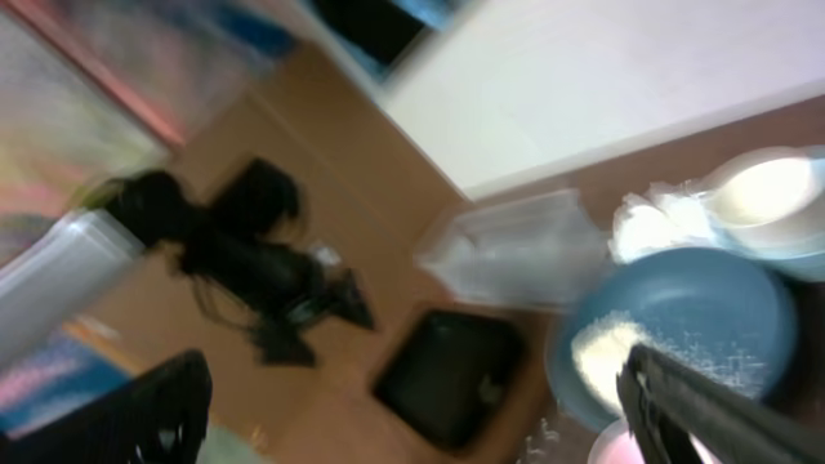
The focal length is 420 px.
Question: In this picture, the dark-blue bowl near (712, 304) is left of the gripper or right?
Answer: right

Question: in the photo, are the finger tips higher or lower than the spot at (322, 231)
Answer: lower

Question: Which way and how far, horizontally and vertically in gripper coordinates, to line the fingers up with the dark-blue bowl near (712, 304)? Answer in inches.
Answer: 11.0 inches right, 6.0 inches down

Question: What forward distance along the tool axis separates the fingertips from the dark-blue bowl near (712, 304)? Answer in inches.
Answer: 9.9 inches

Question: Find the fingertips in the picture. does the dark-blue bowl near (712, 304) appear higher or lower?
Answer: higher

